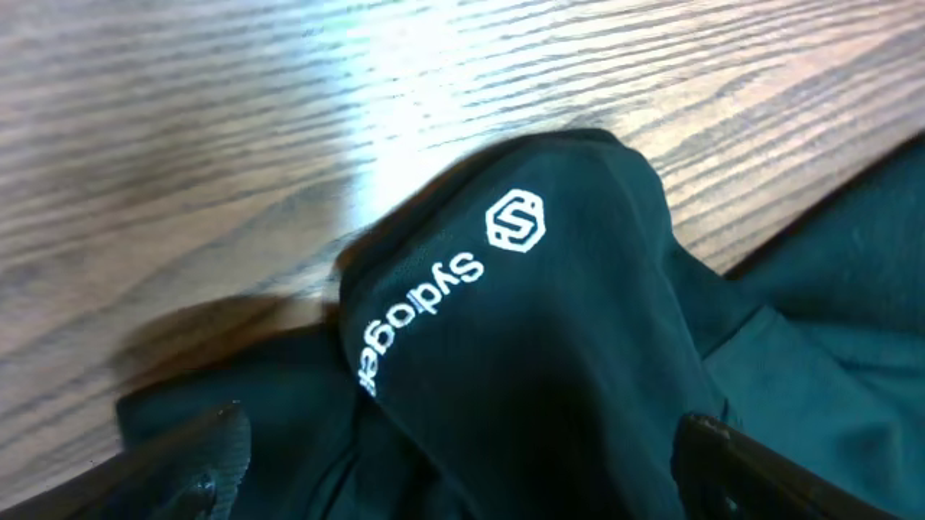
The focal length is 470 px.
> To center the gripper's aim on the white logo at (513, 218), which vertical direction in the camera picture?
up
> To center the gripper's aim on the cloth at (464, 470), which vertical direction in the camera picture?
down
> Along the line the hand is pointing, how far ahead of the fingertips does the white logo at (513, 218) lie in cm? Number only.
5.8
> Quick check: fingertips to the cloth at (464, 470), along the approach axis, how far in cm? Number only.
2.8
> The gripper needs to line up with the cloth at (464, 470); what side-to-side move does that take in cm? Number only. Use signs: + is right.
0.1
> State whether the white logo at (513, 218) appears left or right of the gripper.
right
